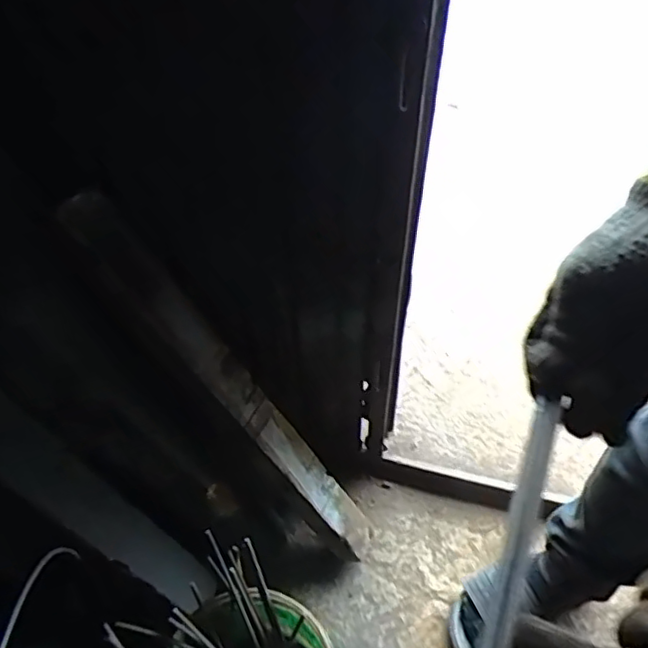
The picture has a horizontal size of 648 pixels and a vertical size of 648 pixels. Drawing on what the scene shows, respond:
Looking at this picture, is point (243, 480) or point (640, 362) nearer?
point (640, 362)

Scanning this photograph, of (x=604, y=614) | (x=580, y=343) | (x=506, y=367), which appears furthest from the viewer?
(x=506, y=367)

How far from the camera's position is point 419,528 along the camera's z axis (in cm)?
90.8

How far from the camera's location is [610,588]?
75.3cm

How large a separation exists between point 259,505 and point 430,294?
494 mm

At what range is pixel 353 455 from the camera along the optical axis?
3.093ft

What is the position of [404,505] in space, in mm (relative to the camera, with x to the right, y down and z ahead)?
(123, 278, 928)

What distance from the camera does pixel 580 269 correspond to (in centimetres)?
33.2

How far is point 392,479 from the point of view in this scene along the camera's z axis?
94.2 cm

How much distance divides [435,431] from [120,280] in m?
0.598

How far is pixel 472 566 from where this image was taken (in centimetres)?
87.6

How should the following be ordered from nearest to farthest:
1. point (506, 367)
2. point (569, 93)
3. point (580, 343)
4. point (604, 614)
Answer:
point (580, 343) < point (604, 614) < point (569, 93) < point (506, 367)

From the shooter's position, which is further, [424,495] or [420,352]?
[420,352]

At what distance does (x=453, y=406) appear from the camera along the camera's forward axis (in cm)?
105.2

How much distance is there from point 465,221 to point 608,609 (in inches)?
25.47

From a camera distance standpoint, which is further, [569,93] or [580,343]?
[569,93]

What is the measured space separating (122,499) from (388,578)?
0.409 m

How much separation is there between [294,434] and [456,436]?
0.352 metres

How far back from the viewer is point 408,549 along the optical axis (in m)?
0.893

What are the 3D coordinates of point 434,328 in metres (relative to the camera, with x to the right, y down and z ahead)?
(0.209, 0.009, 1.148)

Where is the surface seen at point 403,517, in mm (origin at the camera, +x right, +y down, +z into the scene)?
(120, 293, 918)

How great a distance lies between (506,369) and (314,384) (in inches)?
16.85

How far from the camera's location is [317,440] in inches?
36.09
